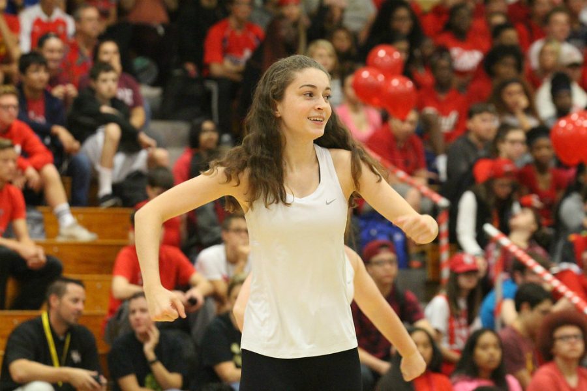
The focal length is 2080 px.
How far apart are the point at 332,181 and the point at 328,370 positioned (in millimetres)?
628

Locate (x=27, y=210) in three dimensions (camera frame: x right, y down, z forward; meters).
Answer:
(-1.98, 0.11, 15.50)

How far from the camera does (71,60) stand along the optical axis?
18250mm

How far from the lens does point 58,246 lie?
15.2 meters

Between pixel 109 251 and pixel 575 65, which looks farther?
pixel 575 65

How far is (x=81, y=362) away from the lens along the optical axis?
41.5 feet

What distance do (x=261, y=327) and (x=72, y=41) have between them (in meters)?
12.0

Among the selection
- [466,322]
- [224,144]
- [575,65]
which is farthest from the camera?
[575,65]

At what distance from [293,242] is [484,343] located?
6196 millimetres

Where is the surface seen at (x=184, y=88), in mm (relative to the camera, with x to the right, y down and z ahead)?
(-1021, -997, 19453)

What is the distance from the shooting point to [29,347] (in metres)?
12.3

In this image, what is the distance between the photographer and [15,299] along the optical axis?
14102 mm

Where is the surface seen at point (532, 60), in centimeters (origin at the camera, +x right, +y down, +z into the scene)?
(262, -148, 2283)

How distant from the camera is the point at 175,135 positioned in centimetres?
1947

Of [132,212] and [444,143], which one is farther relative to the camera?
[444,143]

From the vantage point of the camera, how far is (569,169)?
18.6 m

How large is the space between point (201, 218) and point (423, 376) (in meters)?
3.68

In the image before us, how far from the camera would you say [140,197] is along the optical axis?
1652 centimetres

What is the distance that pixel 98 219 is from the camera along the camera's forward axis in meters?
16.1

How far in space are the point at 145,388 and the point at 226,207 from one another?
586cm

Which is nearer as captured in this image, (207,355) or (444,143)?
(207,355)

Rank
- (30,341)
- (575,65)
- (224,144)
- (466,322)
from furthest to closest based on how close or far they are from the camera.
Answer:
(575,65) > (224,144) > (466,322) > (30,341)

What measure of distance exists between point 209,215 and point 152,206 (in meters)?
9.13
